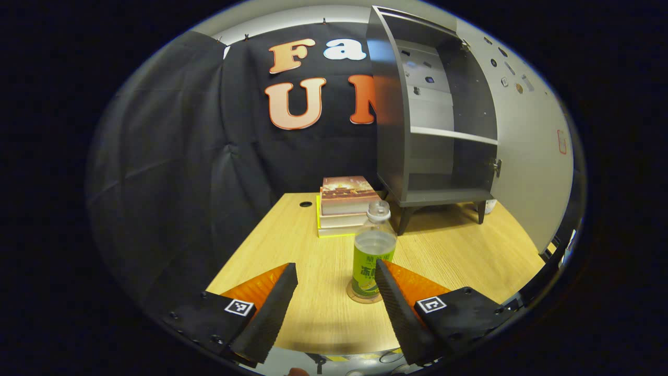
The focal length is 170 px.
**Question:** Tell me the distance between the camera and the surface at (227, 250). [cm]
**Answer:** 72.8 cm

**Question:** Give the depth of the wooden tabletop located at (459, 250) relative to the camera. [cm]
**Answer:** 33.2 cm

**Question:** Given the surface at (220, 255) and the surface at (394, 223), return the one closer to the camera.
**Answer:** the surface at (394, 223)

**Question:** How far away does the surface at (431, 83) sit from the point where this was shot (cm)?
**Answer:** 49.8 cm

